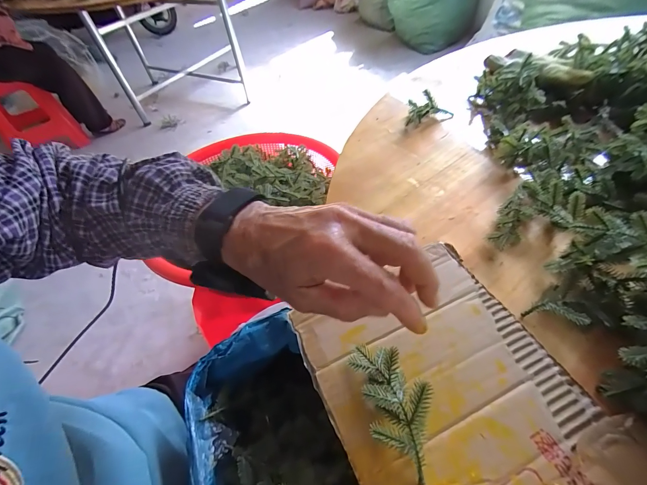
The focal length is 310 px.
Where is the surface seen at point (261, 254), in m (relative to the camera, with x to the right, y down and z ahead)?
(-0.040, 0.008, 0.199)

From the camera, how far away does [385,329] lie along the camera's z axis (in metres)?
0.266

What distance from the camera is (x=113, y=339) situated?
1.075 m

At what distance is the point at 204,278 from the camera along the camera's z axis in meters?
0.255

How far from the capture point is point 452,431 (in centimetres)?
21.7

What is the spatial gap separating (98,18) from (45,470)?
7.659ft

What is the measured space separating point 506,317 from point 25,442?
0.346 metres

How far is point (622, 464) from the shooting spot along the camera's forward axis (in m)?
0.195

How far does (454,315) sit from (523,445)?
0.318ft

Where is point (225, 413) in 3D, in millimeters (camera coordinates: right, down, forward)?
(-108, 188, 345)

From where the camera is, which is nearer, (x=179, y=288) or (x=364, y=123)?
(x=364, y=123)

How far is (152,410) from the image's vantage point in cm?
39.1

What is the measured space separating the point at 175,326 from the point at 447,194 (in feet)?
3.442

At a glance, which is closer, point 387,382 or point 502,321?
point 387,382

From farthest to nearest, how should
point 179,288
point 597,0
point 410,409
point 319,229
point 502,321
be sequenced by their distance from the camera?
point 597,0 > point 179,288 > point 502,321 > point 410,409 > point 319,229

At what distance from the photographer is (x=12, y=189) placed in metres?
0.220

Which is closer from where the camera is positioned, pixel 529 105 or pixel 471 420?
pixel 471 420

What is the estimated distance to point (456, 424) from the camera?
219 mm

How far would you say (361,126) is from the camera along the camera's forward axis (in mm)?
490

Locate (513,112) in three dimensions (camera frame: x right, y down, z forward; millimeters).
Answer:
(262, -180, 433)

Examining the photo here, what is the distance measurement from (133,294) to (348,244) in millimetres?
1259

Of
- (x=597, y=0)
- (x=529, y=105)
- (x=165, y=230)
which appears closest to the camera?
(x=165, y=230)

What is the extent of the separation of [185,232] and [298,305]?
97 millimetres
